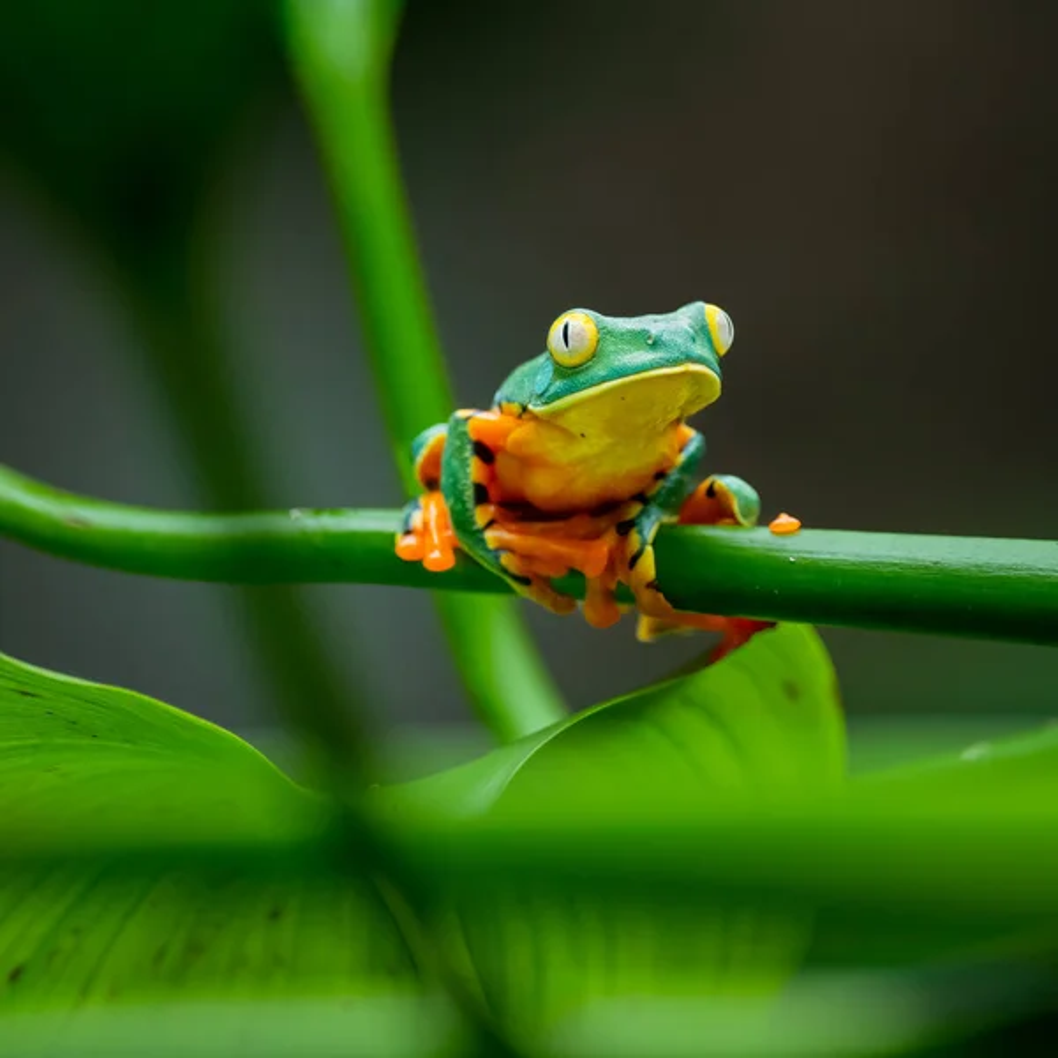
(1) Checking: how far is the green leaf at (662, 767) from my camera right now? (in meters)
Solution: ~0.211 m
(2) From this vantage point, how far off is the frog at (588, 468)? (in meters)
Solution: ~0.268 m
